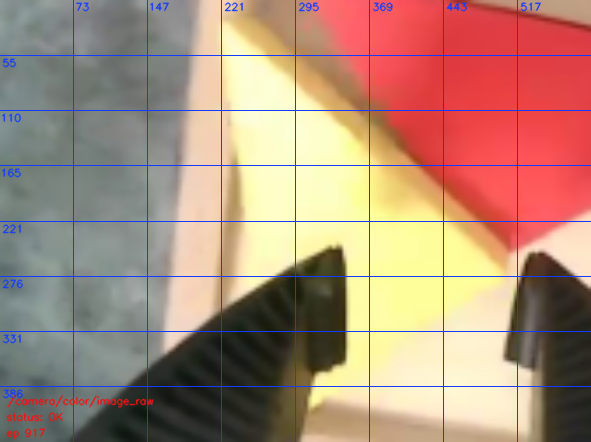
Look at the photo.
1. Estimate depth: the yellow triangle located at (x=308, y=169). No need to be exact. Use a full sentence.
The depth of the yellow triangle located at (x=308, y=169) is 15 centimetres.
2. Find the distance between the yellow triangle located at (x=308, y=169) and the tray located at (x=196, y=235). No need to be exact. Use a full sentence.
The tray located at (x=196, y=235) lies at a distance from the yellow triangle located at (x=308, y=169) of about 3 centimetres.
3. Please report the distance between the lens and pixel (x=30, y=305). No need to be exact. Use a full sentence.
From where the picture was taken, pixel (x=30, y=305) is about 19 centimetres away.
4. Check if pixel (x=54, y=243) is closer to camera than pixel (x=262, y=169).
No.
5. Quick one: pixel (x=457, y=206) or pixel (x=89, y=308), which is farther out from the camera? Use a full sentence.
Out of pixel (x=89, y=308) and pixel (x=457, y=206), the one further from the camera is pixel (x=89, y=308).
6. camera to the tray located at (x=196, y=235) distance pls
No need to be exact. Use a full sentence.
The distance from the camera to the tray located at (x=196, y=235) is 16 centimetres.
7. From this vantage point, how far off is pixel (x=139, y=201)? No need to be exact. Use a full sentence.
From where the picture was taken, pixel (x=139, y=201) is about 17 centimetres away.
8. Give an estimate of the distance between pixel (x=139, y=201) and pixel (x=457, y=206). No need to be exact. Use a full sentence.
The actual distance between pixel (x=139, y=201) and pixel (x=457, y=206) is close to 7 centimetres.
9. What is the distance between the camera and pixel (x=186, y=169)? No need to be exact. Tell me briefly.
The distance between the lens and pixel (x=186, y=169) is 15 centimetres.
